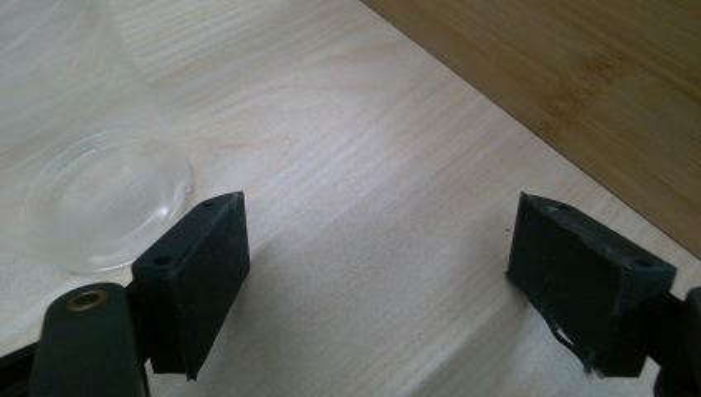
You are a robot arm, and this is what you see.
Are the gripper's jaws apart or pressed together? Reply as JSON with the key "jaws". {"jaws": "apart"}
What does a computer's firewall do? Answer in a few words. Filters network traffic
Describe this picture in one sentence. Two black gripper jaws hover over a light wood-grain surface, with a clear plastic cup-like container at the left and a browner wooden area at the upper right.
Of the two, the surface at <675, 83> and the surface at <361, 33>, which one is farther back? The surface at <361, 33>.
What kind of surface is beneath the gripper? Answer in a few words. A pale wood-grain surface
